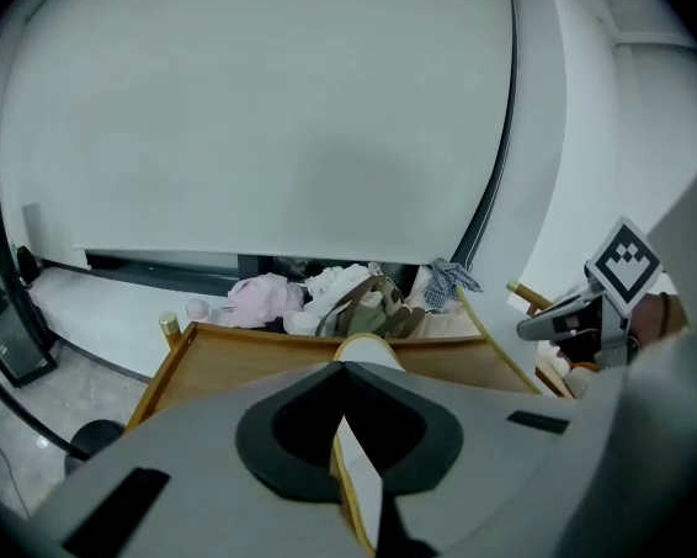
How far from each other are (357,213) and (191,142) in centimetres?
55.3

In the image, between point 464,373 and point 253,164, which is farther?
point 253,164

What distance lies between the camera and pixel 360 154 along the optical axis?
48.6 centimetres

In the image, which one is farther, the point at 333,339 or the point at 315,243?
the point at 315,243

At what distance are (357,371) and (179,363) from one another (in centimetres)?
24.1

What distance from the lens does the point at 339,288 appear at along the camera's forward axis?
0.574 metres

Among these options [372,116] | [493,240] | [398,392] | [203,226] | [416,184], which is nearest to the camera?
[398,392]

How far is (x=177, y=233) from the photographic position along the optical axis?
0.461 m

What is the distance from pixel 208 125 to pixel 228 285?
0.590 m

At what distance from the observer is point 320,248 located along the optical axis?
63.1 centimetres

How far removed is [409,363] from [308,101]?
2.152 ft

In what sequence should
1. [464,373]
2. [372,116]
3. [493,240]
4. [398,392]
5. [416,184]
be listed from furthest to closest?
1. [493,240]
2. [416,184]
3. [372,116]
4. [464,373]
5. [398,392]

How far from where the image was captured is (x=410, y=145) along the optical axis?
0.497m

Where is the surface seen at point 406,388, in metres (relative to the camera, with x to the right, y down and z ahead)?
(0.026, 0.049, 0.075)

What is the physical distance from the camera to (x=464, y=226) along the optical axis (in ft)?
2.376

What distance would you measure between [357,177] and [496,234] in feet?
1.940

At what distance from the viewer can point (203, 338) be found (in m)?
0.220

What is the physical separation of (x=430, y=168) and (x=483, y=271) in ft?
1.546

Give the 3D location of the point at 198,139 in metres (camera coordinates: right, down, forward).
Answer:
(-0.413, -0.385, 0.350)

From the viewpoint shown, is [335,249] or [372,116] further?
[335,249]

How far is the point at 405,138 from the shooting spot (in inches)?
18.95

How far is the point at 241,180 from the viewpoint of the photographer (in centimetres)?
44.6

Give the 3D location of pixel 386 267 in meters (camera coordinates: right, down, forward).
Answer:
(0.195, -0.057, 0.953)
